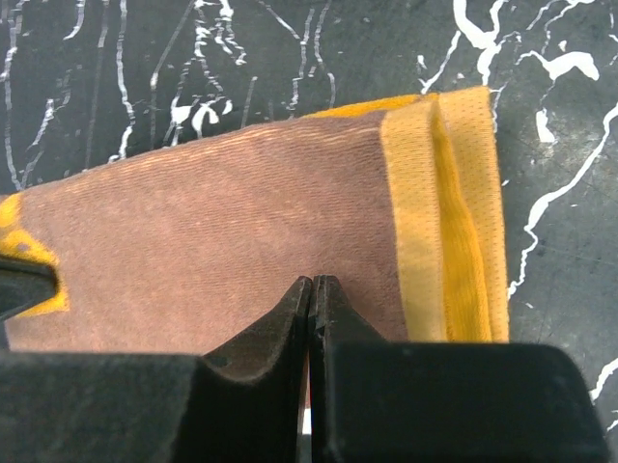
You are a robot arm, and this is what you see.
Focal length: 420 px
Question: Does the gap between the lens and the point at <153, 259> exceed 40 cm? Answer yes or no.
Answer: no

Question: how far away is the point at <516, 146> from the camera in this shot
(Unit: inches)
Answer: 5.5 in

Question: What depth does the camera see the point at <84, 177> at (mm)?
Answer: 190 mm

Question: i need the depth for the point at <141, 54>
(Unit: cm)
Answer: 19.1 cm

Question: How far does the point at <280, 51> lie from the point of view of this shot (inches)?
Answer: 6.5 in

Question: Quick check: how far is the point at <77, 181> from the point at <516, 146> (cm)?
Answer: 18.1 cm

